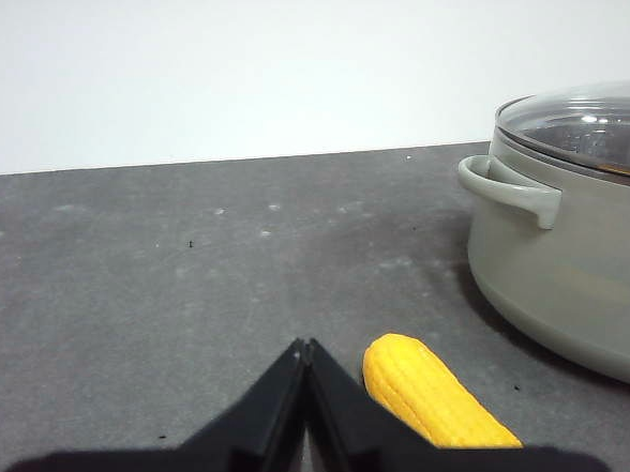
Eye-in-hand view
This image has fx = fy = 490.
**side-to-side offset of the pot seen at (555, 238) from fingertips
Round it.**
right: 15 cm

**How far am I from the corn, measured at the fingertips? Round it.**
about 15 cm

**Robot, how far forward along the gripper's axis is the pot from your fingertips? Round it.**
about 16 cm

**Tell me if the lid is further right than the fingers.**
yes

**How far in the gripper's pointing direction does the lid lie beyond the fingertips? Round it.**
about 30 cm

